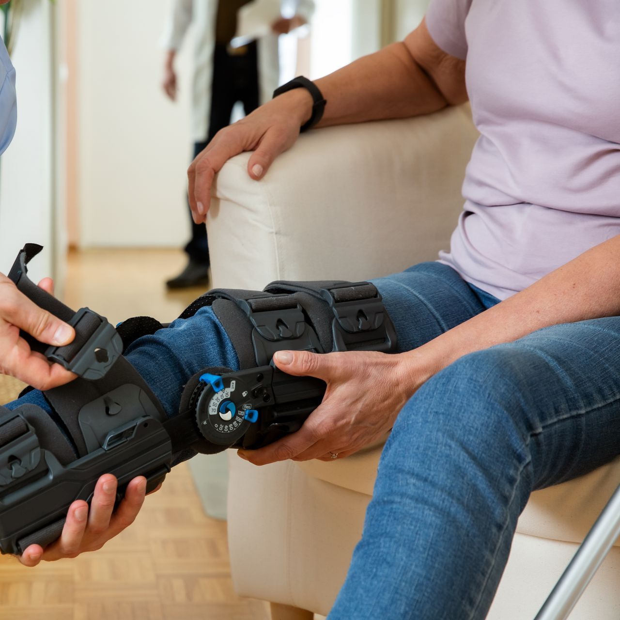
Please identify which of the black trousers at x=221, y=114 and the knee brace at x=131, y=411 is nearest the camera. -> The knee brace, I think.
